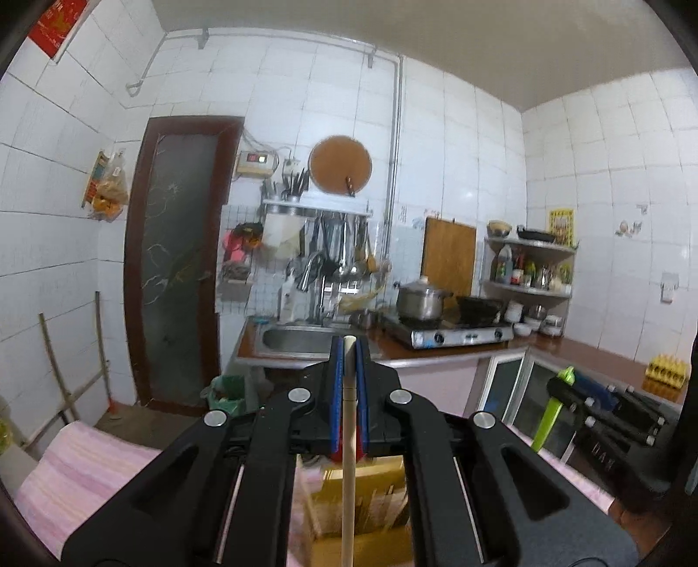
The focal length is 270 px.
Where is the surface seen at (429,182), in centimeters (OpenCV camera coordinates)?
(52.8, -61.9, 163.0)

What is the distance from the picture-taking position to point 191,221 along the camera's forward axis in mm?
1287

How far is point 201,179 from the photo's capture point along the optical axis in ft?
4.16

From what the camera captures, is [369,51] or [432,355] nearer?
[432,355]

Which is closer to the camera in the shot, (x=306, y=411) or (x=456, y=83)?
(x=306, y=411)

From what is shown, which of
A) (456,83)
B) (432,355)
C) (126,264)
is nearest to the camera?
(432,355)

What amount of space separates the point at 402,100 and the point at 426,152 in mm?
401

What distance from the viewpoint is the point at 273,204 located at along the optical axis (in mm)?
1302

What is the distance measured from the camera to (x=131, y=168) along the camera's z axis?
110.9 centimetres

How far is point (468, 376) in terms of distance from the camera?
1.25 meters

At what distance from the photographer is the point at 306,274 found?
124.2 cm

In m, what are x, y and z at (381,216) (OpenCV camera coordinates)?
(0.195, -0.362, 1.559)

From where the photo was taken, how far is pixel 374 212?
1546mm

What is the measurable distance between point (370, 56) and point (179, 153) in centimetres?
141.1

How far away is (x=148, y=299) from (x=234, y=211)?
0.74m

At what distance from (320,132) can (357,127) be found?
9.31 inches

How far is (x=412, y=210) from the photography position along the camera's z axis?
63.45 inches
